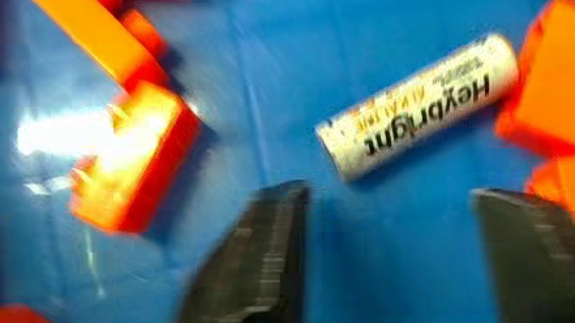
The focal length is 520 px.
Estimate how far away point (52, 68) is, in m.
0.117
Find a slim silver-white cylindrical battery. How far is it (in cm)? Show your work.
Position in the image: (380, 128)
Opposite edges: (331, 155), (515, 54)
Span in pixels = √((515 - 331)² + (155 - 54)²) = 210 px
Physical span ≈ 4.7 cm
Distance = focal length · physical span / span in pixels = 520 · 4.7 / 210 = 11.6 cm
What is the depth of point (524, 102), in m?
0.111
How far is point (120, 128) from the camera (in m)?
0.103
